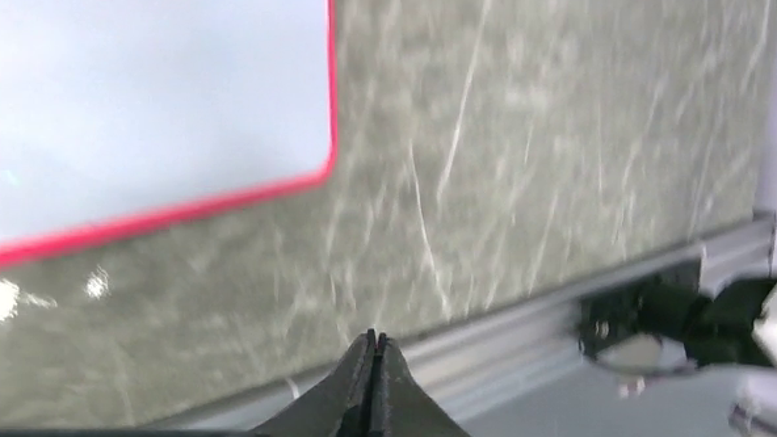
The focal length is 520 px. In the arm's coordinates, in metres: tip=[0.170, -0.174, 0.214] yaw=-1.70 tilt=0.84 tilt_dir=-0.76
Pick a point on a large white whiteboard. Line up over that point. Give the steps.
Large white whiteboard: pixel (156, 95)
Spot straight below the gripper: (208, 245)
Gap right in the image ≈ -0.022 m
Gap up in the image ≈ 0.087 m
Image right, in the arm's axes = (cos(yaw), sin(yaw)) = (cos(-1.70), sin(-1.70)) = (-0.129, -0.992)
Image up, in the arm's axes = (-sin(yaw), cos(yaw)) = (0.992, -0.129)
Move = gap right * image right + gap up * image up = -0.022 * (-0.129, -0.992) + 0.087 * (0.992, -0.129) = (0.089, 0.011) m
Goal = tip + move = (0.170, -0.174) + (0.089, 0.011) = (0.259, -0.163) m
Distance to move = sqrt(0.089^2 + 0.011^2) = 0.090 m
Lined up before moving (within 0.02 m)? 0.090 >= 0.02, so no
